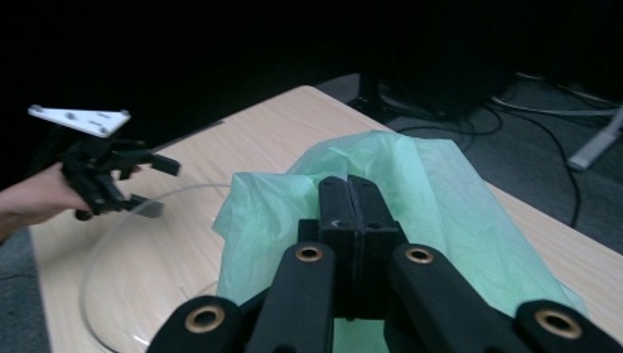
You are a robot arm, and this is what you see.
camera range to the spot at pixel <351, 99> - 1868mm
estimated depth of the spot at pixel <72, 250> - 472mm
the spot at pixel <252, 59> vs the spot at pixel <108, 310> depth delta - 422mm
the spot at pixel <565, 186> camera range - 1378mm
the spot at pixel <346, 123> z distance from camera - 668mm
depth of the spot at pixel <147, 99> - 700mm
